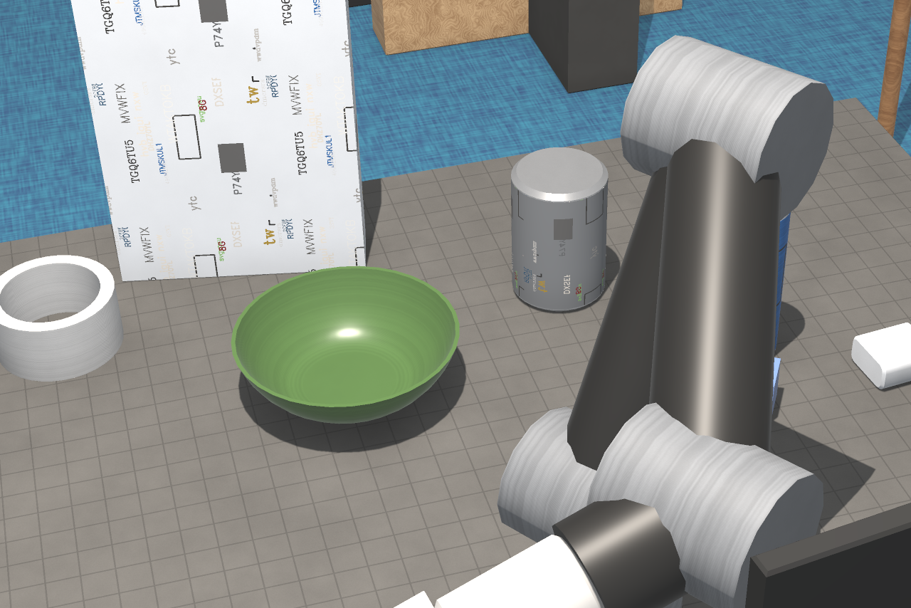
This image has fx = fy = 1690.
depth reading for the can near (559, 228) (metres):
1.28
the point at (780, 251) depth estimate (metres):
1.21
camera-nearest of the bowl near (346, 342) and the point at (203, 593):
point at (203, 593)
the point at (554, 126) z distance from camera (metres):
2.86
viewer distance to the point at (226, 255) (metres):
1.36
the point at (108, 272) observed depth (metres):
1.30
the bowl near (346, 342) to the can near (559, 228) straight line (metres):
0.18
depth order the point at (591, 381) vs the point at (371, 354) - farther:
point at (371, 354)
